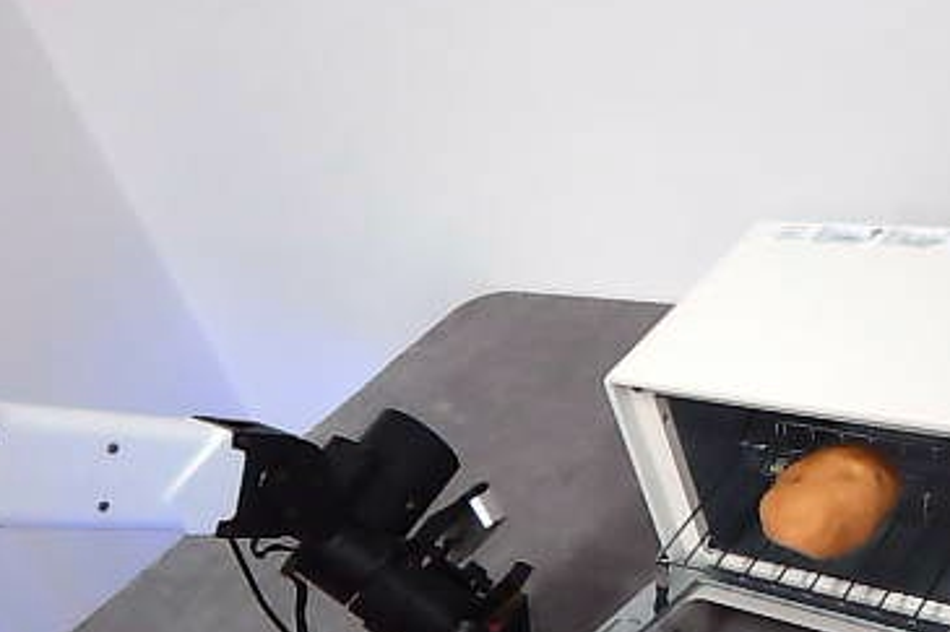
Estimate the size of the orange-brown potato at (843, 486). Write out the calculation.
Physical size ≈ 7.9 cm
Edges: (785, 545), (877, 453)
Size in pixels = √((877 − 785)² + (545 − 453)²) = 130 px
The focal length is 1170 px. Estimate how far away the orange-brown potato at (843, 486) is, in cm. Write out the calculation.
Distance from the camera = focal length × physical size / size in pixels = 1170 × 7.9 / 130 = 71.1 cm
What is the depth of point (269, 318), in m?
1.667
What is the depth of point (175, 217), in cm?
162.6
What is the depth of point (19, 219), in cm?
156.4
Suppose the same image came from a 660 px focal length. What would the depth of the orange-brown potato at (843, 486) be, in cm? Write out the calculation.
Distance from the camera = focal length × physical size / size in pixels = 660 × 7.9 / 130 = 40.1 cm
